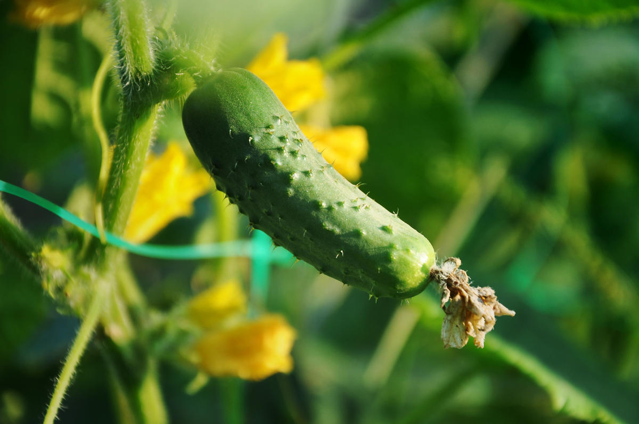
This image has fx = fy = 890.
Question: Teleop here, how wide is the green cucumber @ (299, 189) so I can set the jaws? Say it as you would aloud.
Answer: Twenty-eight millimetres.

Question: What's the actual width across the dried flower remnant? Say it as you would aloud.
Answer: Seventeen millimetres.

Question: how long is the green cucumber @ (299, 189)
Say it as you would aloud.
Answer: Ninety millimetres.

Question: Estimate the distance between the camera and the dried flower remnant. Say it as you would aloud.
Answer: Two hundred sixty-five millimetres.

